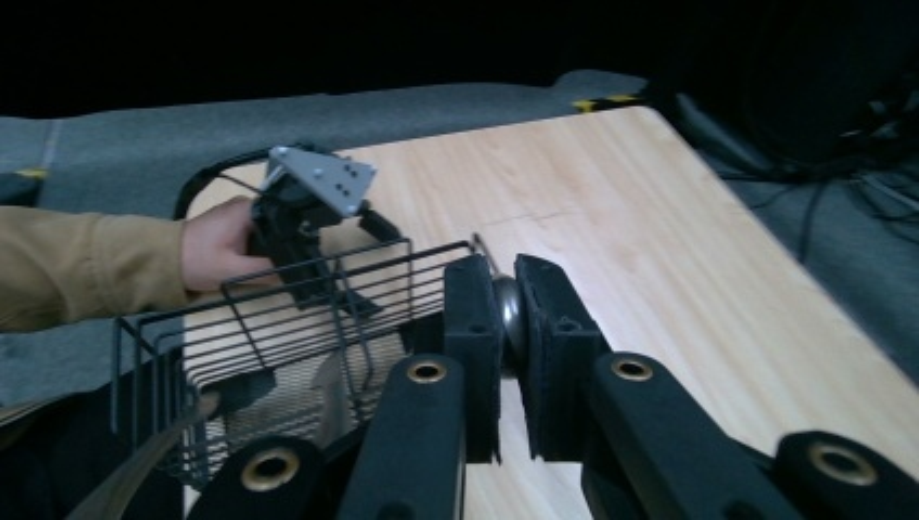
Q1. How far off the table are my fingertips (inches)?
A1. about 10.9 inches

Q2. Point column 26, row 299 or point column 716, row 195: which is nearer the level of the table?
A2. point column 716, row 195

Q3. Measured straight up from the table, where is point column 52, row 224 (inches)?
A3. about 3.1 inches

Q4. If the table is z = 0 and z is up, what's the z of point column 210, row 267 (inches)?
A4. about 1.9 inches

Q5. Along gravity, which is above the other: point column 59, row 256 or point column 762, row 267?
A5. point column 59, row 256

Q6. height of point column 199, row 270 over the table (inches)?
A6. about 1.8 inches

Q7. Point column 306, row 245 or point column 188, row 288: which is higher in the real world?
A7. point column 306, row 245

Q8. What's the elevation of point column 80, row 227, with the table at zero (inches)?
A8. about 2.9 inches

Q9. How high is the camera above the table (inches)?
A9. about 14.5 inches

